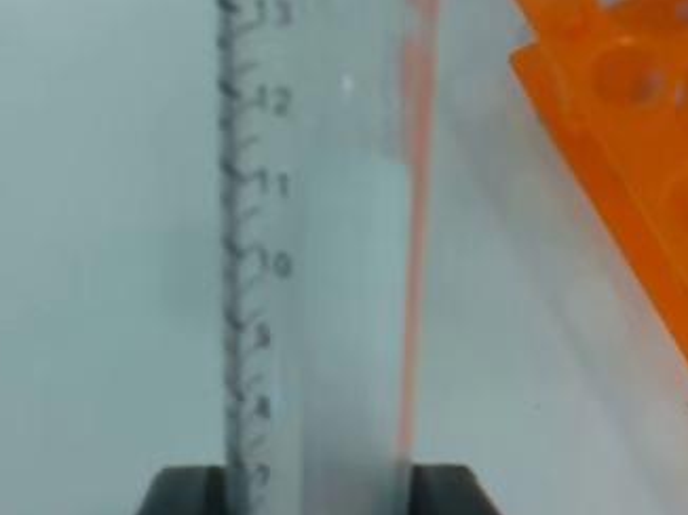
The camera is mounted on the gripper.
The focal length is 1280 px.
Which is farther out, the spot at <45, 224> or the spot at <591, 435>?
The spot at <45, 224>.
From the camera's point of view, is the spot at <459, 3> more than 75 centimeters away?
No.
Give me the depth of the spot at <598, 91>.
Approx. 30.9 centimeters.
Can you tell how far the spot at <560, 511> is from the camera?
Approx. 32.5 centimeters.
